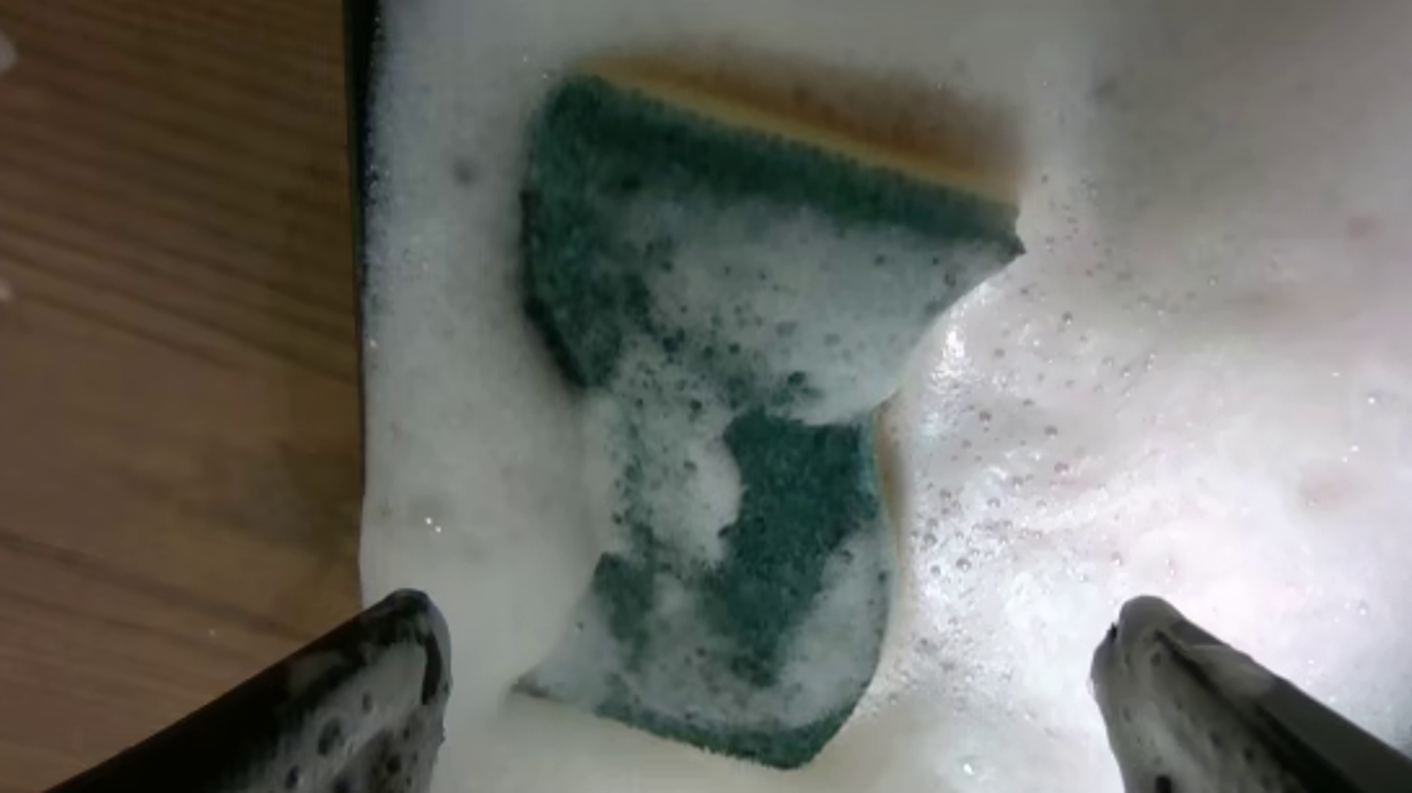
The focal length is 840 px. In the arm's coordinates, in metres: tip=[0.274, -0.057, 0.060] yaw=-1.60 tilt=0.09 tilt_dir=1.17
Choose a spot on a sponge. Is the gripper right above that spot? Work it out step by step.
Sponge: pixel (744, 447)
Where the gripper would land: (798, 387)
Error right in the picture ≈ -0.010 m
Error up in the picture ≈ -0.012 m
Picture right, in the arm's axes = (cos(yaw), sin(yaw)) = (cos(-1.60), sin(-1.60)) = (-0.029, -1.000)
Picture up, in the arm's axes = (-sin(yaw), cos(yaw)) = (1.000, -0.029)
Move = error right × picture right + error up × picture up = -0.010 × (-0.029, -1.000) + (-0.012) × (1.000, -0.029) = (-0.012, 0.010) m
Target = tip + move = (0.274, -0.057) + (-0.012, 0.010) = (0.262, -0.047) m
Length of the move = √((-0.012)² + 0.010²) = 0.016 m
Lined up (within 0.02 m)? 0.016 < 0.02, so yes
